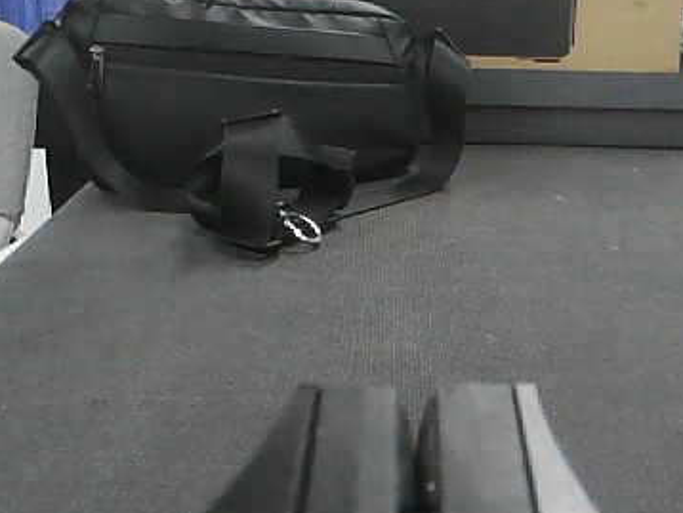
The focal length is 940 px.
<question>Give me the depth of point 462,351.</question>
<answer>roughly 51.0 centimeters</answer>
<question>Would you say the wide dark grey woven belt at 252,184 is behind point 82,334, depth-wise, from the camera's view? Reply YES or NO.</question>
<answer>YES</answer>
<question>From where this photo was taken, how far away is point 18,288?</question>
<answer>roughly 60.6 centimeters</answer>
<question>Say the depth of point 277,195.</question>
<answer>roughly 69.2 centimeters</answer>
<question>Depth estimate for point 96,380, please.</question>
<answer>roughly 49.2 centimeters</answer>
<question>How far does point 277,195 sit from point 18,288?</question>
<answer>roughly 18.8 centimeters</answer>
